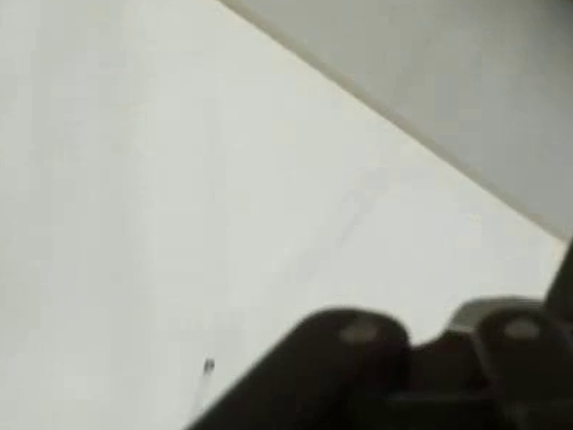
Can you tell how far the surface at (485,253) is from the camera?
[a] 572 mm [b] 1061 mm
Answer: [a] 572 mm
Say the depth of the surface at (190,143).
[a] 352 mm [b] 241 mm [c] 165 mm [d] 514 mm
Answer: [d] 514 mm
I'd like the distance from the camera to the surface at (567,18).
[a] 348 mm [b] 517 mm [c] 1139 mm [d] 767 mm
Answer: [d] 767 mm
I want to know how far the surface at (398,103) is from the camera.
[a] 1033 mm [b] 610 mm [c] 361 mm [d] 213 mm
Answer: [b] 610 mm
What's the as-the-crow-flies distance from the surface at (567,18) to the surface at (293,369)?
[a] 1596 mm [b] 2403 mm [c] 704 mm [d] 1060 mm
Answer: [c] 704 mm
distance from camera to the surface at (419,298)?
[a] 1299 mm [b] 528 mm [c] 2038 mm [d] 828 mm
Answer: [b] 528 mm
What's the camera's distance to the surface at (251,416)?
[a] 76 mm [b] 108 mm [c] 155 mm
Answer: [b] 108 mm
